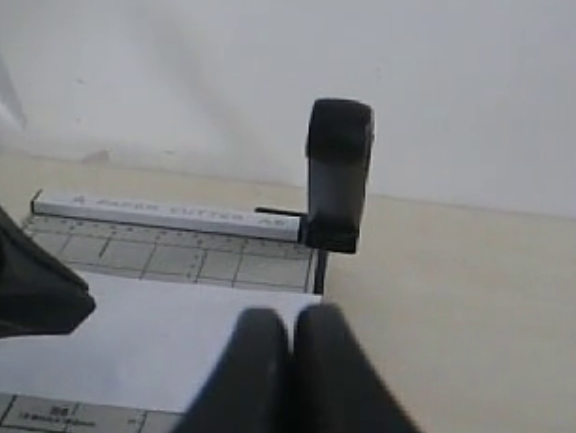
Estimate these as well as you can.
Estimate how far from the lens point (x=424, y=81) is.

25.7 inches

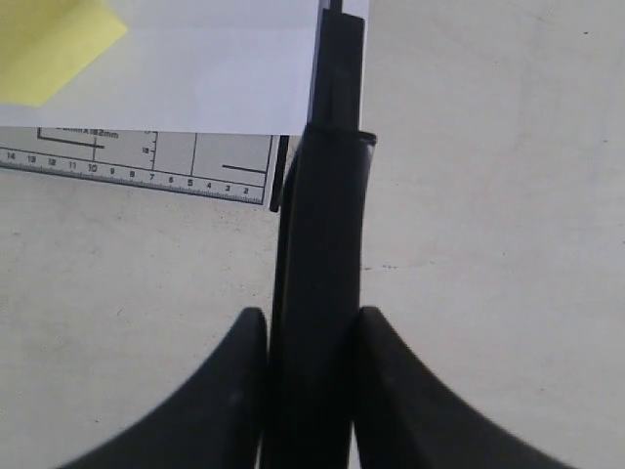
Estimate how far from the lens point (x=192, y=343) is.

12.3 inches

